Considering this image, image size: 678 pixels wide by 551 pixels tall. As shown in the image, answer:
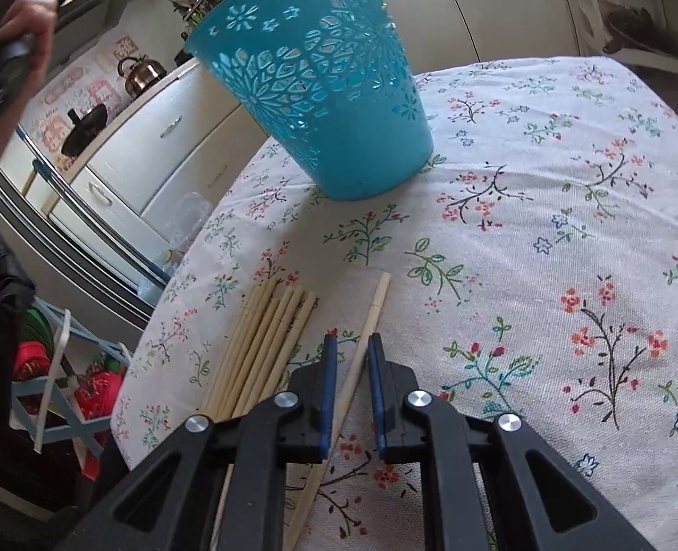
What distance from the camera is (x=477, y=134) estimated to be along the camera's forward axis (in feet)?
0.59

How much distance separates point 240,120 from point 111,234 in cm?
94.3

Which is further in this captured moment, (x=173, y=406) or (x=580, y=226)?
(x=173, y=406)

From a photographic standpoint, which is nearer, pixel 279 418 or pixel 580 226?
pixel 279 418

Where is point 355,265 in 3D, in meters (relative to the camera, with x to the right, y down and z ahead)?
(0.009, -0.006, 0.167)

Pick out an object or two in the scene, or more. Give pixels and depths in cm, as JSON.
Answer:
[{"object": "tabletop", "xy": [565, 288], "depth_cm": 9.5}, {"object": "single chopstick", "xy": [370, 321], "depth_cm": 13.8}]

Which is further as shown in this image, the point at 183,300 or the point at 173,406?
the point at 183,300

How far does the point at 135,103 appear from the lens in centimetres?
81.8

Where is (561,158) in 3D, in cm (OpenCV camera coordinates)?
(13.5, -7.2, 12.9)

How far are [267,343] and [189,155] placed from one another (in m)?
1.26

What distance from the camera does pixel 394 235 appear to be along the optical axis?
0.540 feet

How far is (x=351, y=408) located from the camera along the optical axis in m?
0.12

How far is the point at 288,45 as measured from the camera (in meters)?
0.11

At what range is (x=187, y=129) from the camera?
105.6 centimetres

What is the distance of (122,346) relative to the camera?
0.48 metres

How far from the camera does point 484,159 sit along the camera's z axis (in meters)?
0.16

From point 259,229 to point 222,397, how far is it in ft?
0.49

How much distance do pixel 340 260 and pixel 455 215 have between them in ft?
0.24
